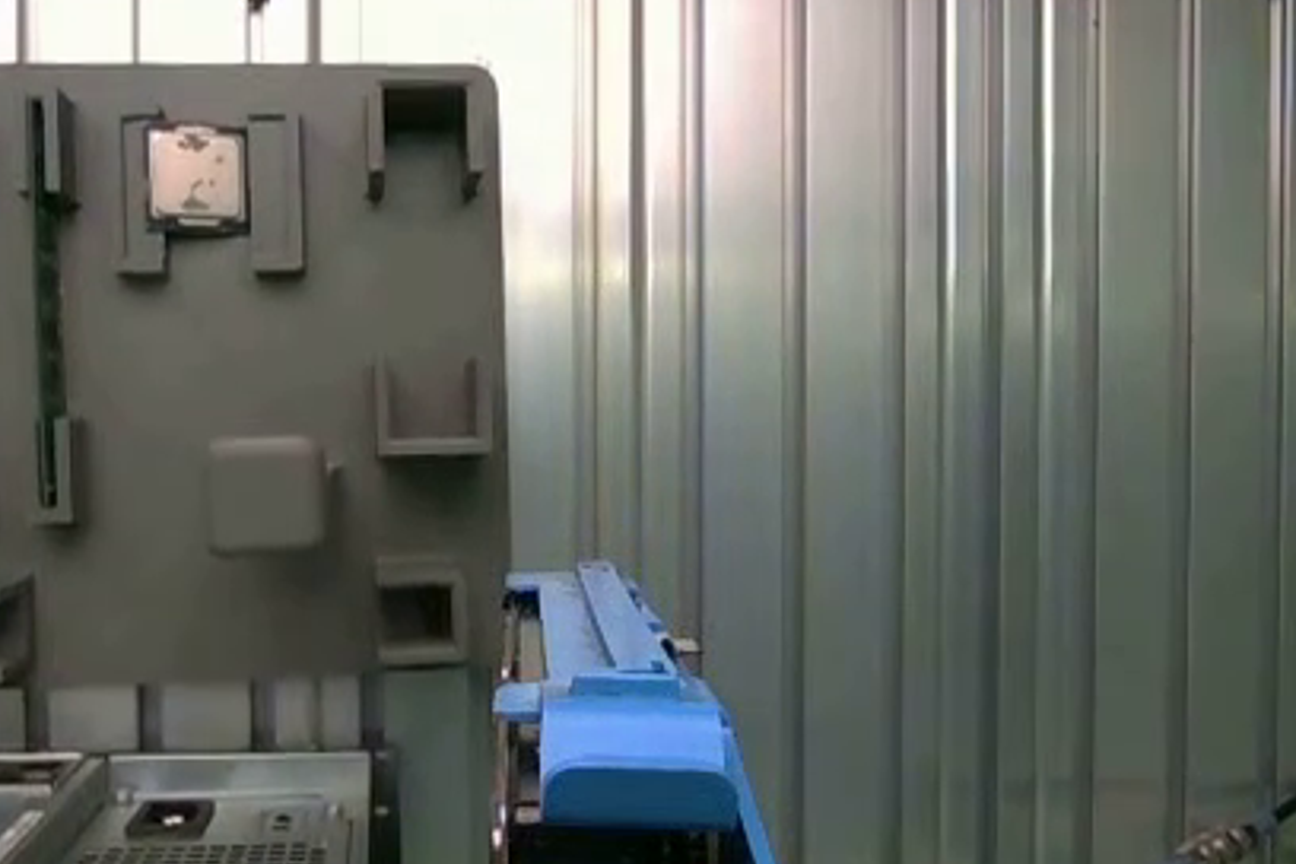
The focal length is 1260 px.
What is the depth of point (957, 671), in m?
0.488
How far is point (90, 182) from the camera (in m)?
0.436
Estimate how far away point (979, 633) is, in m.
0.489
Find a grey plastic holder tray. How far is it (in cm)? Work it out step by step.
Pixel: (204, 293)
Edge pixels: (199, 66), (209, 679)
Size in pixels = √((209 - 199)² + (679 - 66)²) = 613 px
Actual size ≈ 21.7 cm
Distance from the camera = focal length × actual size / size in pixels = 1260 × 21.7 / 613 = 44.6 cm
